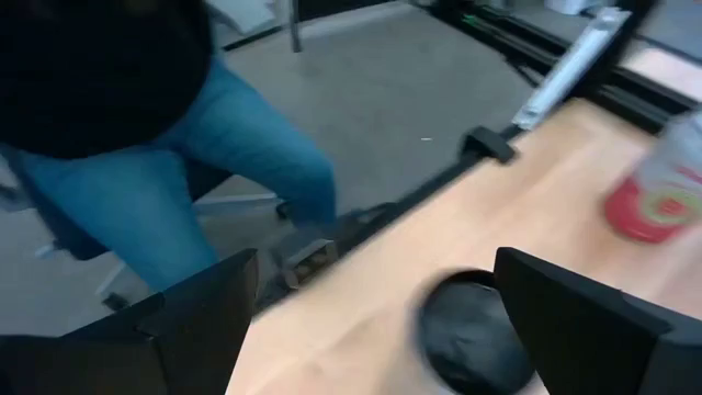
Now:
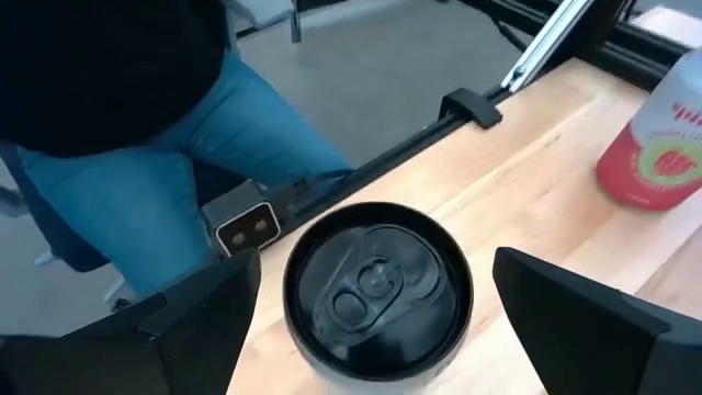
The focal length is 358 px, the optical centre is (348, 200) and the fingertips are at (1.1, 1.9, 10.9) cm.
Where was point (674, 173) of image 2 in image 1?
[671, 216]
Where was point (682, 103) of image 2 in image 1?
[682, 162]
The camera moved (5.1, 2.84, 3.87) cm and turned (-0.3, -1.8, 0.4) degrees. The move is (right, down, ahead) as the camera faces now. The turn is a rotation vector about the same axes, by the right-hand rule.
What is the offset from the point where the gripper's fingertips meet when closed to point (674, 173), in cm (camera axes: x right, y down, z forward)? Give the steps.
In image 1: (671, 216)
Lens distortion: small
Corrected for the turn = (671, 216) rotated by (0.3, 1.8, -0.4) degrees = (692, 212)
Parallax in y = 212 - 173 = 39 px
Pixels from centre = 212 - 200 = 12 px
Depth = (focal length * move down - pixels from centre * move ahead) / parallax = (358 * 2.84 - 12 * 3.87) / 39 = (1016.72 - 46.44) / 39 = 970.28 / 39 = 24.9 cm
Right of the camera ≈ 23.0 cm
Down from the camera ≈ -1.9 cm
From the fingertips = (right, down, depth) - fingertips = (23.0, -1.9, 24.9) - (1.1, 1.9, 10.9) = (21.9, -3.8, 14.0) cm
Would closing now pinch that exact spot? no
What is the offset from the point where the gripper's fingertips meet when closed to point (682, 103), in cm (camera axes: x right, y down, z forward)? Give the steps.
In image 1: (682, 162)
Lens distortion: small
Corrected for the turn = (682, 162) rotated by (0.3, 1.8, -0.4) degrees = (704, 156)
Parallax in y = 156 - 103 = 53 px
Pixels from centre = 156 - 200 = -44 px
Depth = (focal length * move down - pixels from centre * move ahead) / parallax = (358 * 2.84 - (-44) * 3.87) / 53 = (1016.72 - (-170.28)) / 53 = 1187 / 53 = 22.4 cm
Right of the camera ≈ 21.2 cm
Down from the camera ≈ -6.1 cm
From the fingertips = (right, down, depth) - fingertips = (21.2, -6.1, 22.4) - (1.1, 1.9, 10.9) = (20.1, -8.0, 11.5) cm
Would closing now pinch that exact spot? no
